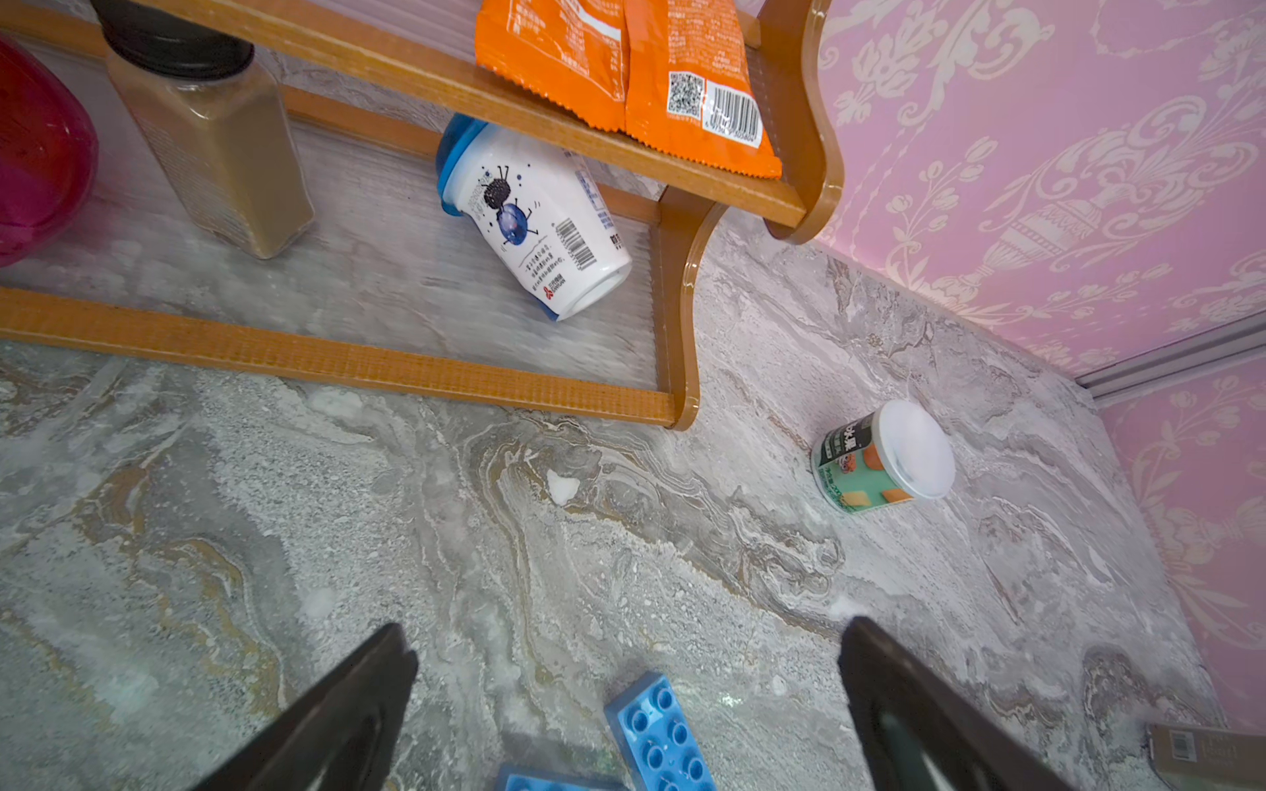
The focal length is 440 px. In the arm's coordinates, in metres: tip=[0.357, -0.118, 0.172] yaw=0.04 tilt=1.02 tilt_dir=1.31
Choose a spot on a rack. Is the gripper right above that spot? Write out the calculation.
Rack: at (297, 28)
Going straight down, the gripper lands at: (494, 638)
Error right in the picture ≈ -0.104 m
Error up in the picture ≈ 0.153 m
Picture right, in the arm's axes = (cos(yaw), sin(yaw)) = (cos(0.04), sin(0.04)) = (0.999, 0.040)
Picture up, in the arm's axes = (-sin(yaw), cos(yaw)) = (-0.040, 0.999)
Move = error right × picture right + error up × picture up = -0.104 × (0.999, 0.040) + 0.153 × (-0.040, 0.999) = (-0.110, 0.149) m
Target = tip + move = (0.357, -0.118) + (-0.110, 0.149) = (0.247, 0.031) m
Distance to move = √((-0.110)² + 0.149²) = 0.185 m
Lined up (within 0.02 m)? 0.185 ≥ 0.02, so no
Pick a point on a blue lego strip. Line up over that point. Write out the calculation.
Blue lego strip: at (653, 734)
Going straight down, the gripper lands at: (494, 638)
Error right in the picture ≈ 0.078 m
Error up in the picture ≈ -0.040 m
Picture right, in the arm's axes = (cos(yaw), sin(yaw)) = (cos(0.04), sin(0.04)) = (0.999, 0.040)
Picture up, in the arm's axes = (-sin(yaw), cos(yaw)) = (-0.040, 0.999)
Move = error right × picture right + error up × picture up = 0.078 × (0.999, 0.040) + (-0.040) × (-0.040, 0.999) = (0.080, -0.037) m
Target = tip + move = (0.357, -0.118) + (0.080, -0.037) = (0.437, -0.155) m
Distance to move = √(0.080² + (-0.037)²) = 0.088 m
Lined up before the move (within 0.02 m)? 0.088 ≥ 0.02, so no
